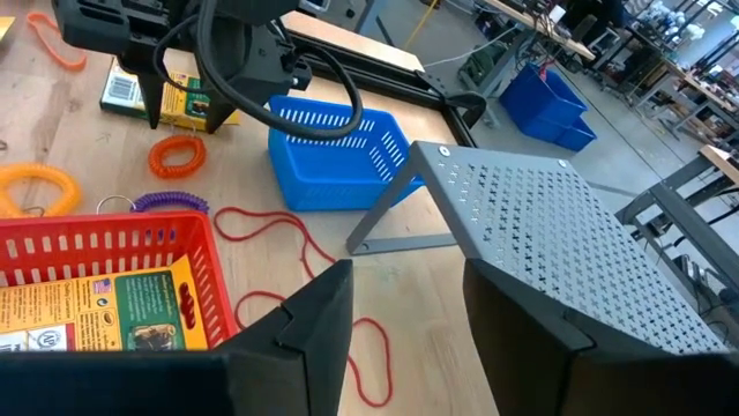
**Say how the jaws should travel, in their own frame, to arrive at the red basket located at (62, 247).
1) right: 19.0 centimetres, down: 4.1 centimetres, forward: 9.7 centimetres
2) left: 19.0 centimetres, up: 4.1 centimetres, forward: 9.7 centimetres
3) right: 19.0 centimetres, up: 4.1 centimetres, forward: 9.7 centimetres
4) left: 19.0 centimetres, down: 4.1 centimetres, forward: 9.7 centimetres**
4

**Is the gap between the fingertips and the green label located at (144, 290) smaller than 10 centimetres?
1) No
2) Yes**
1

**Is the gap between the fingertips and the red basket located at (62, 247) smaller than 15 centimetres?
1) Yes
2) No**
2

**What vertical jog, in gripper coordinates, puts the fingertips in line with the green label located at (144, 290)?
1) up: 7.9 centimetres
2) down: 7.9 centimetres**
2

